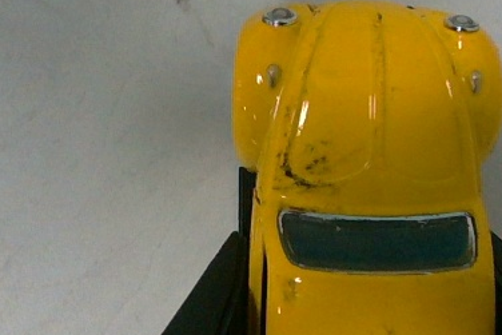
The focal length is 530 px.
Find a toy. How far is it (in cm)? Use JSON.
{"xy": [366, 106], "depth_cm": 7.8}
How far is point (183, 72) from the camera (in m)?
0.11
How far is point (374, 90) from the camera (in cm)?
7.8
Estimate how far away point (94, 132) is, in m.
0.11
